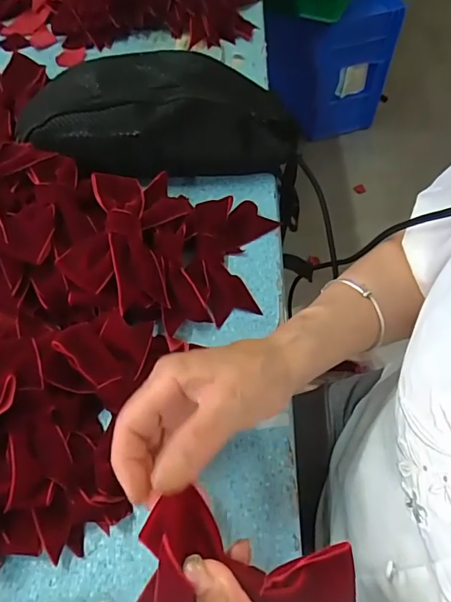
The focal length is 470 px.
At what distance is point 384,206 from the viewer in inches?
56.84

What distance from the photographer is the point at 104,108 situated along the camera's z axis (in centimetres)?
43.2

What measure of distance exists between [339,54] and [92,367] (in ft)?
4.088

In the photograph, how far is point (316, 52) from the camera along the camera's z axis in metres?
1.227

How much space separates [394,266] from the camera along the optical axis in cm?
36.6

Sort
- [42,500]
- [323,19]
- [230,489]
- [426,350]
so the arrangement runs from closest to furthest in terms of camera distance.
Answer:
[426,350] < [42,500] < [230,489] < [323,19]

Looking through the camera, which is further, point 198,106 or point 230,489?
point 198,106

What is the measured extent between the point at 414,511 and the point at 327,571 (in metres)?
0.064

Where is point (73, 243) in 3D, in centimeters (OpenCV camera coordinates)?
(-11.7, -4.5, 35.9)

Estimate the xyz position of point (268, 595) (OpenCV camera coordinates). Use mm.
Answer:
(22, 149, 236)

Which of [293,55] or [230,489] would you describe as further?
[293,55]

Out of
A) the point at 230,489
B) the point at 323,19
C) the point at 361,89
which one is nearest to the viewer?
the point at 230,489

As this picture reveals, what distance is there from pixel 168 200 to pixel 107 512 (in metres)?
0.257

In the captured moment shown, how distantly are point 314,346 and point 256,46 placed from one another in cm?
47.7

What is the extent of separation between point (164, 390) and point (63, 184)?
0.210 meters

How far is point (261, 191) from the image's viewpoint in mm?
476

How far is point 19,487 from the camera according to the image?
27.8cm

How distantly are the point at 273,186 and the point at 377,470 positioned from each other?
29.0cm

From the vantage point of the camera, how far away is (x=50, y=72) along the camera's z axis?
599 millimetres

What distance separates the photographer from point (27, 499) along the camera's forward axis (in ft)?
0.923

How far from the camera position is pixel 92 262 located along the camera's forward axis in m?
0.351

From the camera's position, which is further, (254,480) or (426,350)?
(254,480)

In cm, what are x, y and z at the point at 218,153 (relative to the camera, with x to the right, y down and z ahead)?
(-0.7, -14.6, 45.9)
